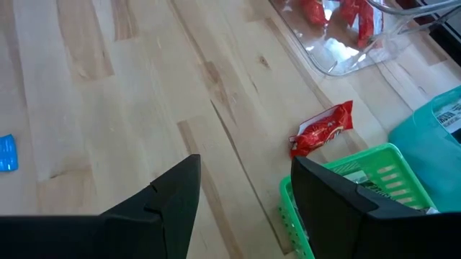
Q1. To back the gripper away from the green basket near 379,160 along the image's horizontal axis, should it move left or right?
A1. left

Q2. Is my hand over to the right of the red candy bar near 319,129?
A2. no

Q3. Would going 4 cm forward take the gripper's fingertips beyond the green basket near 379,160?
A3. no

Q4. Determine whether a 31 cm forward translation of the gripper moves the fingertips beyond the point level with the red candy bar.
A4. yes

